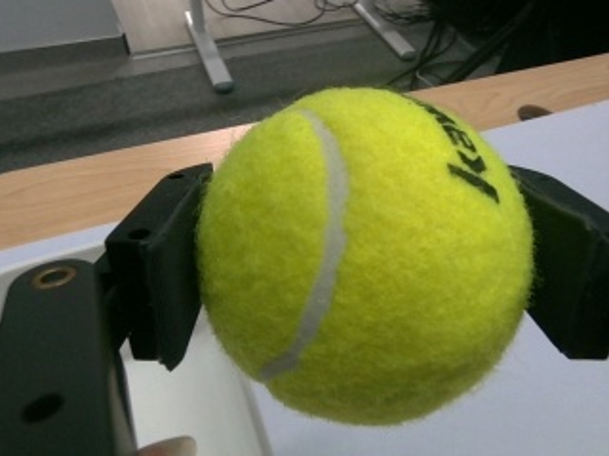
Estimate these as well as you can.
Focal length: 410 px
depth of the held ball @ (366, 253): 7 centimeters
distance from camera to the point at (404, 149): 7 centimeters
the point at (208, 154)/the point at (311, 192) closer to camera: the point at (311, 192)
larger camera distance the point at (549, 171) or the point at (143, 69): the point at (143, 69)
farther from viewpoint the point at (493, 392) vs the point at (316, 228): the point at (493, 392)
